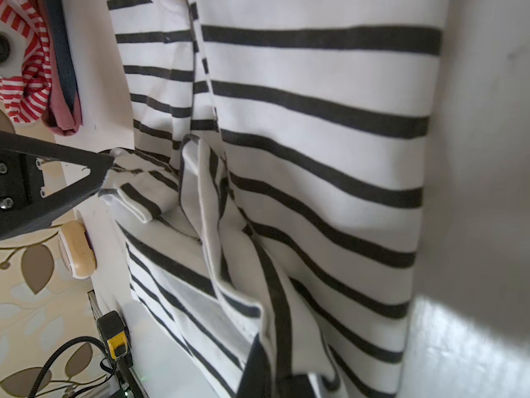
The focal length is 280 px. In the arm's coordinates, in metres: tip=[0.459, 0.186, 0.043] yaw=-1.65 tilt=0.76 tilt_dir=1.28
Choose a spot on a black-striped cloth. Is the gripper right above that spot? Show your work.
Black-striped cloth: pixel (279, 45)
Spot straight below the gripper: (317, 306)
Offset right in the picture: about -0.010 m
Offset up in the picture: about 0.088 m
Picture right, in the arm's axes = (cos(yaw), sin(yaw)) = (cos(-1.65), sin(-1.65)) = (-0.079, -0.997)
Picture up, in the arm's axes = (-sin(yaw), cos(yaw)) = (0.997, -0.079)
Move = offset right * picture right + offset up * picture up = -0.010 * (-0.079, -0.997) + 0.088 * (0.997, -0.079) = (0.089, 0.003) m
Target = tip + move = (0.459, 0.186) + (0.089, 0.003) = (0.548, 0.189) m
Distance to move = sqrt(0.089^2 + 0.003^2) = 0.089 m
Lined up (within 0.02 m)? 0.089 >= 0.02, so no
